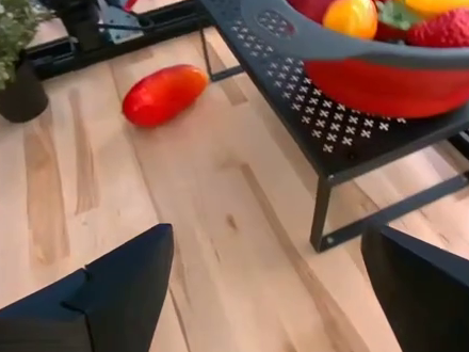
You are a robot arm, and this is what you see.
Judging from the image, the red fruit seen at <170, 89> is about 11.4 centimeters long.
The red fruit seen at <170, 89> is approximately 6.0 centimeters in width.
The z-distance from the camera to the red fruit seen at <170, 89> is 44.3 centimeters.
